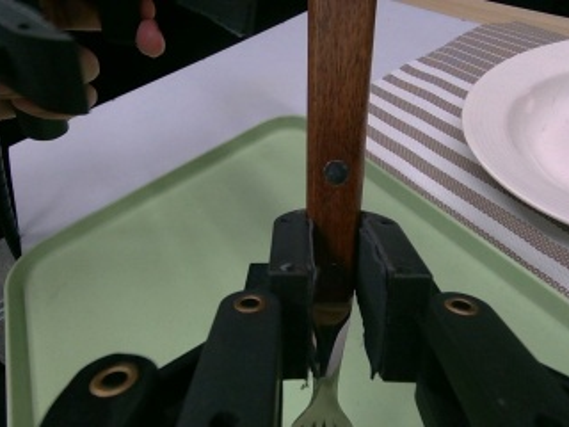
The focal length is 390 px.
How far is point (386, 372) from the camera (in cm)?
7.6
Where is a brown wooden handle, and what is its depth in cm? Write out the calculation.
Location: (340, 18)
Edges: (308, 150), (364, 151)
Apparent span = sqrt((364 - 308)^2 + (151 - 150)^2) = 56 px
Physical span: about 1.1 cm
Depth = focal length * physical span / apparent span = 390 * 1.1 / 56 = 7.7 cm
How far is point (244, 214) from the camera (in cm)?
29.0
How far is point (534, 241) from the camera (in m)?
0.23
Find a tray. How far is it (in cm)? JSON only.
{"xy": [118, 287], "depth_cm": 26.7}
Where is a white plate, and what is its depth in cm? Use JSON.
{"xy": [568, 107], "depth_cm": 28.5}
